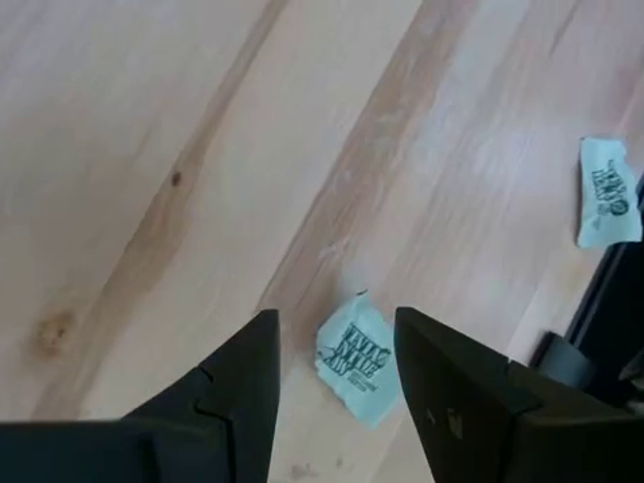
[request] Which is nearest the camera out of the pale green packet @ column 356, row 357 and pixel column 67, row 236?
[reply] Pixel column 67, row 236
